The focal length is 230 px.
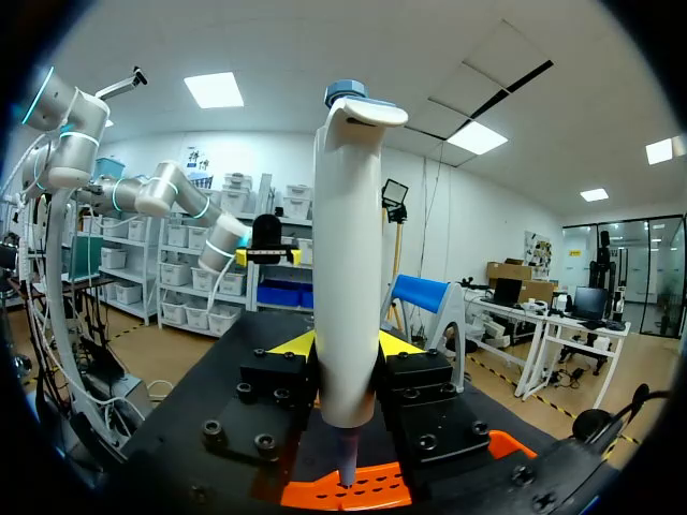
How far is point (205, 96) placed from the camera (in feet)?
5.404

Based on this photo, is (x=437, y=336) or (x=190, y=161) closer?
(x=437, y=336)

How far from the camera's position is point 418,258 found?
2920 mm

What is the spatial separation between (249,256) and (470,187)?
3.638m

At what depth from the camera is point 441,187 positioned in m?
3.056

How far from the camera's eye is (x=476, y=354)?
2290 mm

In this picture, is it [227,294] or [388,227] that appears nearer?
[227,294]

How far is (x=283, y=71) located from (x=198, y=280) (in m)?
2.211

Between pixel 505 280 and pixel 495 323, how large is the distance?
3.679ft

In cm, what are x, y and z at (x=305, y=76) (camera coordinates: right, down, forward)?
(-39.2, -159.6, 159.1)

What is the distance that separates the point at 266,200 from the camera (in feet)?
6.904

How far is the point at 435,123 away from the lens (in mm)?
2135

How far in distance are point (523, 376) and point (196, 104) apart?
430.4cm

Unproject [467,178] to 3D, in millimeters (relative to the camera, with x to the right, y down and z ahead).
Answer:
(1922, -1173, 3163)

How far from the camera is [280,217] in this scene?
6.901 ft

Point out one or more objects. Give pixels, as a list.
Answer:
- pipette [349,269]

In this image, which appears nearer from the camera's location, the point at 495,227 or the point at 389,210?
the point at 389,210

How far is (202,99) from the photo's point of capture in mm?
1688
